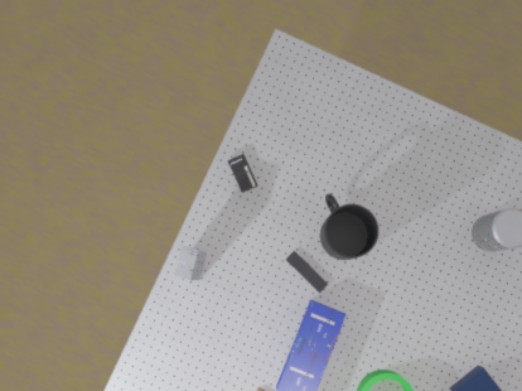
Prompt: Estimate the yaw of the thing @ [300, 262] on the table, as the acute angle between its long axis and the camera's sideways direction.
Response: 45 deg

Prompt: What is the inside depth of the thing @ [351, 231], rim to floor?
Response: 113 millimetres

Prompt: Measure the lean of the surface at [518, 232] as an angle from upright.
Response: 90 deg

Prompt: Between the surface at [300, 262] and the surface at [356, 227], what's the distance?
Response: 117 millimetres

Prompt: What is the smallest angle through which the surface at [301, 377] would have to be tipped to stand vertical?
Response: 90 deg

